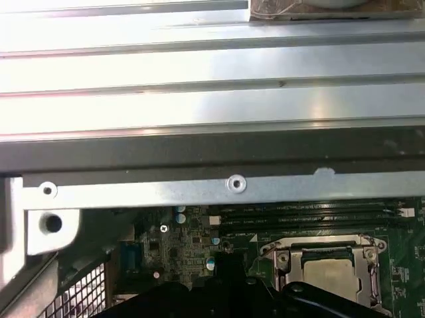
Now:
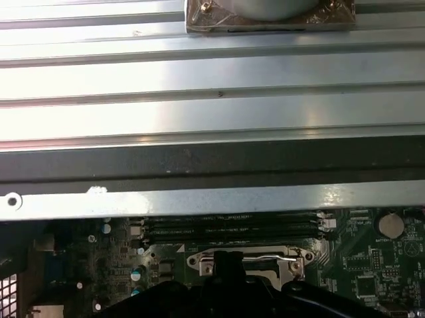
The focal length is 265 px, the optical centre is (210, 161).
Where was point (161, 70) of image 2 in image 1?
[223, 59]
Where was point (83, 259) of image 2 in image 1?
[155, 249]
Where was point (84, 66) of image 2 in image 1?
[144, 54]
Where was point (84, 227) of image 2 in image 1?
[155, 217]
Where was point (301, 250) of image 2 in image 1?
[374, 239]
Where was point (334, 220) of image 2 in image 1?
[412, 210]
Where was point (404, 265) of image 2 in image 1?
out of view
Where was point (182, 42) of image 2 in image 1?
[243, 30]
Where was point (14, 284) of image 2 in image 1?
[103, 273]
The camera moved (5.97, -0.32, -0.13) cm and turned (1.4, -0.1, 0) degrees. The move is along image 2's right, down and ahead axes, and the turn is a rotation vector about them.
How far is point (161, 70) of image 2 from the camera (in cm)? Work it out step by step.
Match in image 1: (223, 59)
Lens distortion: small
Without the rotation = (223, 59) rotated by (-1.4, 0.1, 0) degrees = (223, 66)
Disparity in x = 223 - 161 = 62 px
Pixels from centre = 223 - 210 = 13 px
Depth = (focal length * move right - pixels from centre * move ahead) / disparity = (265 * 5.97 - 13 * (-0.13)) / 62 = (1582.05 - (-1.69)) / 62 = 1583.74 / 62 = 25.5 cm
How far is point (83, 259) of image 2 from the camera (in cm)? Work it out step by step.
Match in image 1: (155, 249)
Lens distortion: small
Without the rotation = (155, 249) rotated by (-1.4, 0.1, 0) degrees = (155, 256)
Disparity in x = 155 - 83 = 72 px
Pixels from centre = 155 - 210 = -55 px
Depth = (focal length * move right - pixels from centre * move ahead) / disparity = (265 * 5.97 - (-55) * (-0.13)) / 72 = (1582.05 - 7.15) / 72 = 1574.9 / 72 = 21.9 cm
